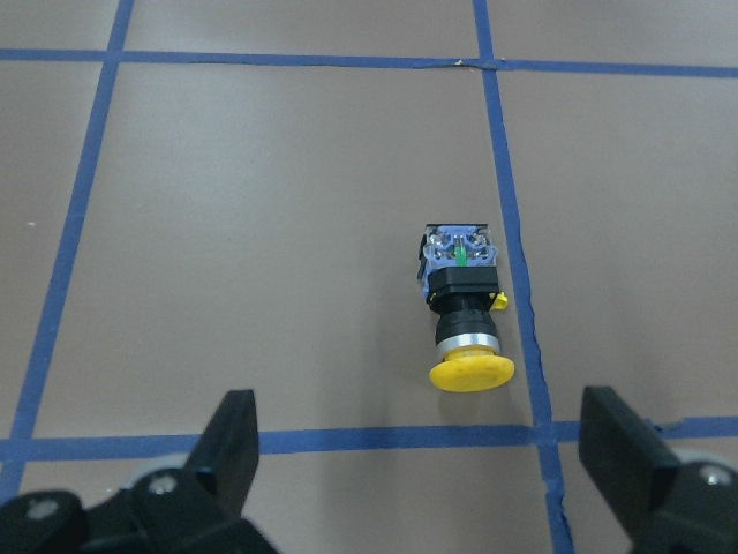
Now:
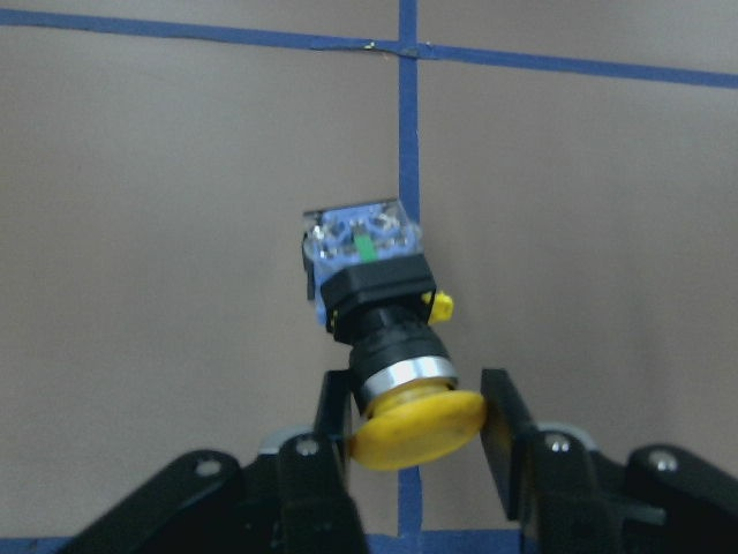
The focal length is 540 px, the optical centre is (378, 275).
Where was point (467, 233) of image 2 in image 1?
[551, 198]
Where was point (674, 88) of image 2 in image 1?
[705, 82]
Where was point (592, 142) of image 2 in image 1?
[643, 126]
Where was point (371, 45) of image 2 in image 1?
[460, 62]
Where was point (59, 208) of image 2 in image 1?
[239, 191]
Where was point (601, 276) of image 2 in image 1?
[663, 227]
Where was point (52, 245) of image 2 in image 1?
[238, 217]
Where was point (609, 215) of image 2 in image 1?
[664, 181]
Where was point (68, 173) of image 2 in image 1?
[243, 166]
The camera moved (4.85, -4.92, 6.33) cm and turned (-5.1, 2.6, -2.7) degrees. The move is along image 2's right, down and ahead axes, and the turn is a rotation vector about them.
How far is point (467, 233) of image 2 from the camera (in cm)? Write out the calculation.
Same point in image 1: (551, 198)
Lens distortion: small
With the camera's turn undone = (551, 198) rotated by (5.1, -2.6, 2.7) degrees = (531, 157)
Disparity in y = 157 - 233 = -76 px
Pixels from centre = 157 - 275 = -118 px
Depth = (focal length * move down - pixels from centre * move ahead) / disparity = (540 * (-4.92) - (-118) * 6.33) / (-76) = (-2656.8 - (-746.94)) / (-76) = -1909.86 / (-76) = 25.1 cm
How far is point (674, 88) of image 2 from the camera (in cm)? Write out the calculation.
Same point in image 1: (705, 82)
Lens distortion: small
With the camera's turn undone = (705, 82) rotated by (5.1, -2.6, 2.7) degrees = (693, 47)
Disparity in y = 47 - 88 = -41 px
Pixels from centre = 47 - 275 = -228 px
Depth = (focal length * move down - pixels from centre * move ahead) / disparity = (540 * (-4.92) - (-228) * 6.33) / (-41) = (-2656.8 - (-1443.24)) / (-41) = -1213.56 / (-41) = 29.6 cm
